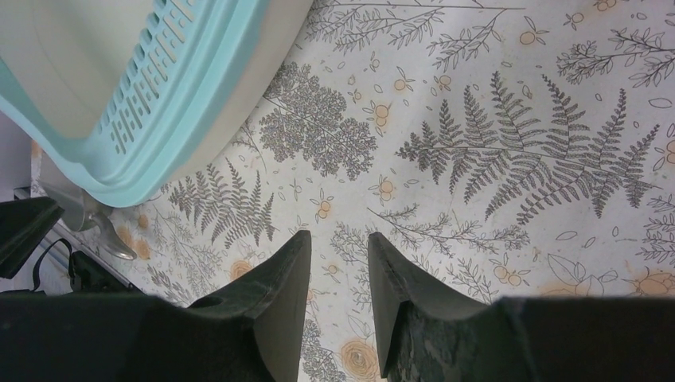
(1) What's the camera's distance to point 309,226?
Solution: 12.6 in
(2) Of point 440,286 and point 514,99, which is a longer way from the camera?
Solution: point 514,99
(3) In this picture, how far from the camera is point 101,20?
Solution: 16.5 in
